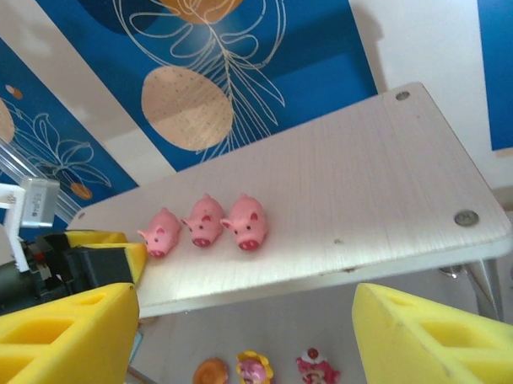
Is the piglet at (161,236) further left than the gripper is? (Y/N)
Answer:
Y
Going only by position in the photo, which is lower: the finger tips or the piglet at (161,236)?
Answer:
the finger tips
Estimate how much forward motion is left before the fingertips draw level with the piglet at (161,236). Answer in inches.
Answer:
7.3 inches
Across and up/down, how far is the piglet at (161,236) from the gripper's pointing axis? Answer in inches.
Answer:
3.1 inches left and 4.5 inches down
